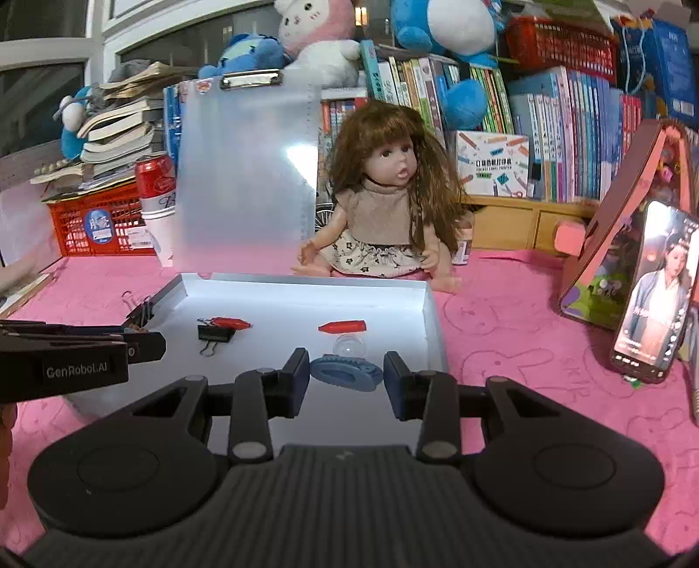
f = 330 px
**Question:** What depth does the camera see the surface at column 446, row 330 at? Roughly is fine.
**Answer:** 32 centimetres from the camera.

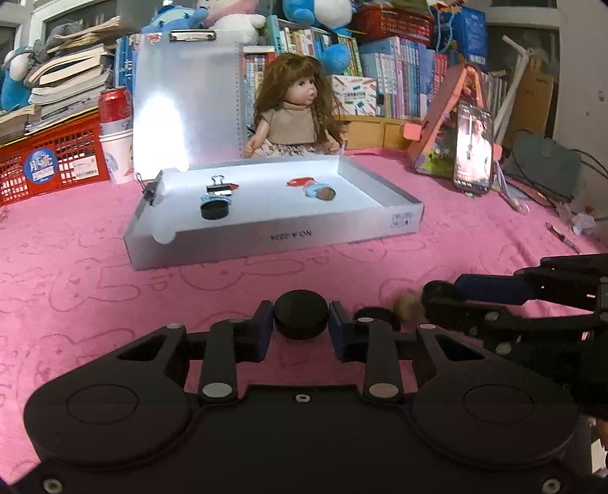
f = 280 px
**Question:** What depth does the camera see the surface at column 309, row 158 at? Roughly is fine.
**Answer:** 46 centimetres from the camera.

